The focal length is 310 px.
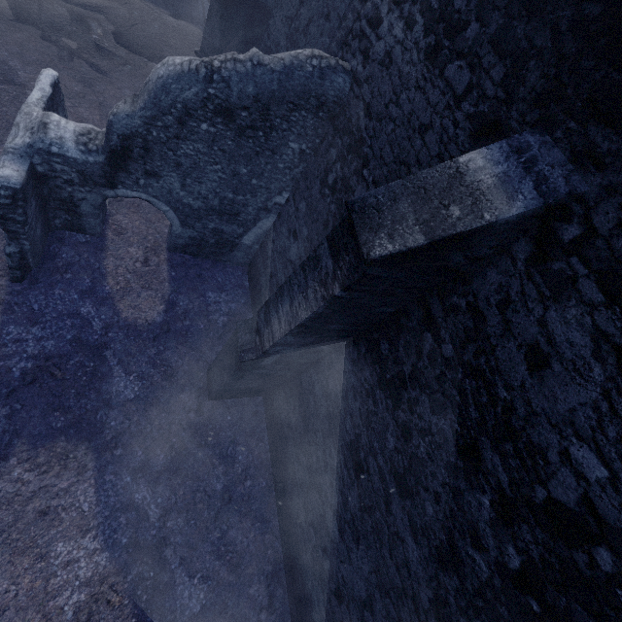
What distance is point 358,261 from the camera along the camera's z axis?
2.67 m

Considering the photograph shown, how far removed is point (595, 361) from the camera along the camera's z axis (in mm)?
2041

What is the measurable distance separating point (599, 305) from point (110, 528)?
6.26m

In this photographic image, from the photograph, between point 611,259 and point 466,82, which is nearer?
point 611,259

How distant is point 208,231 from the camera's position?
21.9 feet

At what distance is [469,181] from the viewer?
242cm

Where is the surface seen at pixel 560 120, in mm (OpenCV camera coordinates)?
(1840, -1409, 2295)

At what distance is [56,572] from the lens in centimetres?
406

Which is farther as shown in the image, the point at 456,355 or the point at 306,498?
the point at 306,498

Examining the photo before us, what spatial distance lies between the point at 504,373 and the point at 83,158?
253 inches

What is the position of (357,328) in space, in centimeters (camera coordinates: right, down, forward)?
(58, 23, 390)

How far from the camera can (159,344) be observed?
602cm

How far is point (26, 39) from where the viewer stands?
7812mm

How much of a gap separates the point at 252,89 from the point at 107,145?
2443 millimetres

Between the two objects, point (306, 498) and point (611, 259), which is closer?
point (611, 259)

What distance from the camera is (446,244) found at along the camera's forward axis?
240 cm

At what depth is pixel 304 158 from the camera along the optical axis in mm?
5438

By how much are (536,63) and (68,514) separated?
24.0 ft

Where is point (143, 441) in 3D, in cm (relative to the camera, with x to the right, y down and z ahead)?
(-279, 217, 517)

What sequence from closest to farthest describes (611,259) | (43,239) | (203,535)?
(611,259) < (203,535) < (43,239)

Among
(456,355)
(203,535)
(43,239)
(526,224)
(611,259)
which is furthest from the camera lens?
(43,239)

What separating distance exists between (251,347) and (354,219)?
2412mm

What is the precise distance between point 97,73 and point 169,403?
9.22 m
